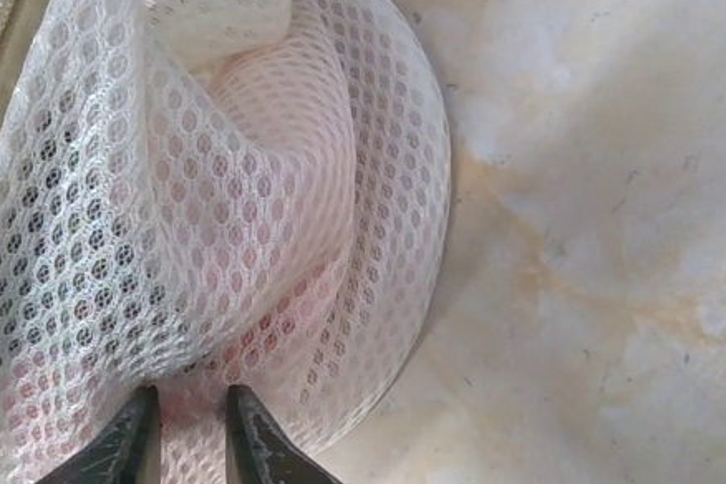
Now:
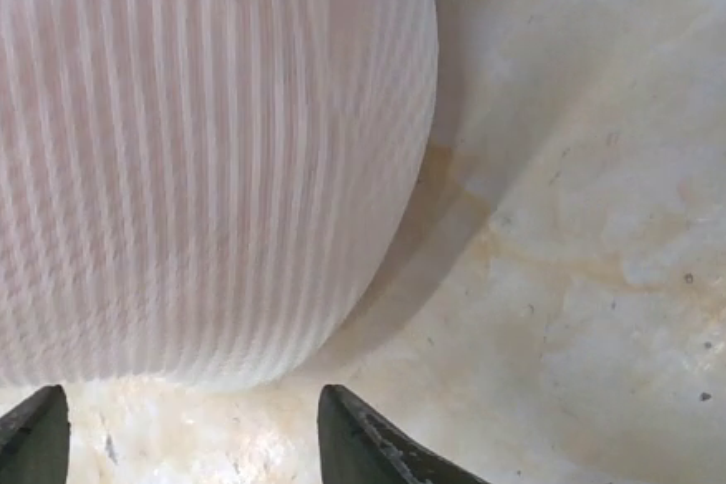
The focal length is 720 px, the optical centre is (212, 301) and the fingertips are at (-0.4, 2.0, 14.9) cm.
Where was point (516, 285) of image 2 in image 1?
[569, 327]
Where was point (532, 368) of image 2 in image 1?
[587, 423]
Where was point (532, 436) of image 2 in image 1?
out of view
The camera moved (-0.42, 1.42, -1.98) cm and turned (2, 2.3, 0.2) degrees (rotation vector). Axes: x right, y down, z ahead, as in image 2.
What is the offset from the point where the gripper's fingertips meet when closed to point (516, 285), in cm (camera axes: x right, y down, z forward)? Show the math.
In image 1: (569, 327)
Lens distortion: small
With the camera's turn undone = (569, 327) rotated by (-2, -2.3, -0.2) degrees = (534, 350)
Disparity in y = 350 - 285 = 65 px
Pixels from centre = 350 - 301 = 49 px
Depth = (focal length * move down - pixels from centre * move ahead) / disparity = (720 * 1.42 - 49 * (-1.98)) / 65 = (1022.4 - (-97.02)) / 65 = 1119.42 / 65 = 17.2 cm
Right of the camera = (x - centre x) * depth / focal length = (516 - 212) * 17.2 / 720 = 7.3 cm
Down from the camera = (y - centre y) * depth / focal length = (285 - 301) * 17.2 / 720 = -0.4 cm
From the fingertips = (right, down, depth) - fingertips = (7.3, -0.4, 17.2) - (-0.4, 2.0, 14.9) = (7.7, -2.4, 2.3) cm
Between the fingers? no
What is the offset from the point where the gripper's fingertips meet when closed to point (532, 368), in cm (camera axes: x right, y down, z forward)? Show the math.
In image 1: (587, 423)
Lens distortion: small
With the camera's turn undone = (587, 423) rotated by (-2, -2.3, -0.2) degrees = (554, 445)
Disparity in y = 445 - 368 = 77 px
Pixels from centre = 445 - 301 = 144 px
Depth = (focal length * move down - pixels from centre * move ahead) / disparity = (720 * 1.42 - 144 * (-1.98)) / 77 = (1022.4 - (-285.12)) / 77 = 1307.52 / 77 = 17.0 cm
Right of the camera = (x - centre x) * depth / focal length = (532 - 212) * 17.0 / 720 = 7.6 cm
Down from the camera = (y - centre y) * depth / focal length = (368 - 301) * 17.0 / 720 = 1.6 cm
From the fingertips = (right, down, depth) - fingertips = (7.6, 1.6, 17.0) - (-0.4, 2.0, 14.9) = (8.0, -0.4, 2.1) cm
Between the fingers? no
